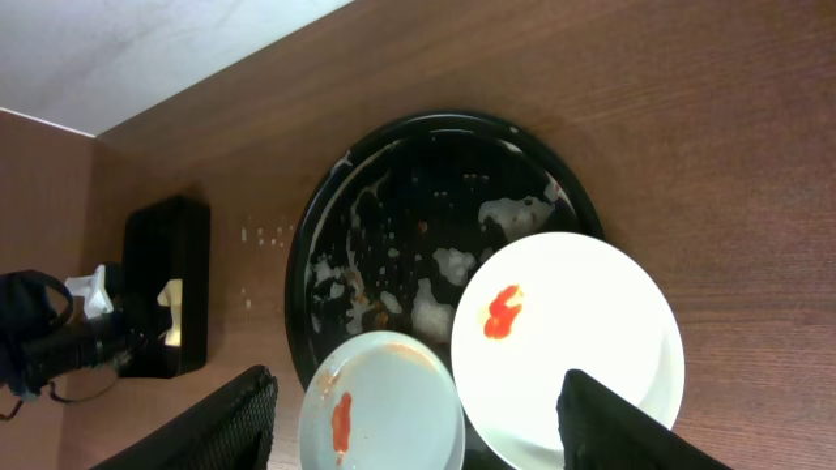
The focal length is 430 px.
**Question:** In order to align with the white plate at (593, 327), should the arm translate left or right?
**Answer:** right

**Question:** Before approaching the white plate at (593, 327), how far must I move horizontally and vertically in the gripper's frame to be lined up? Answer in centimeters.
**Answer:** right: 14.1, down: 13.5

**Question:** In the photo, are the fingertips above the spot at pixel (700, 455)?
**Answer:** yes

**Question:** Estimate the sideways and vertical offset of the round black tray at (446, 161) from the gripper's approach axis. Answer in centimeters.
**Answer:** right: 3.0, down: 4.3

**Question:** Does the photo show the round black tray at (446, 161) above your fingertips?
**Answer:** yes

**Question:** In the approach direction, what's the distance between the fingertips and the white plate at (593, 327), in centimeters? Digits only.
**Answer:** 20.3

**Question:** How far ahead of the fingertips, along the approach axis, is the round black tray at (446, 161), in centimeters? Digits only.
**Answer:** 36.2

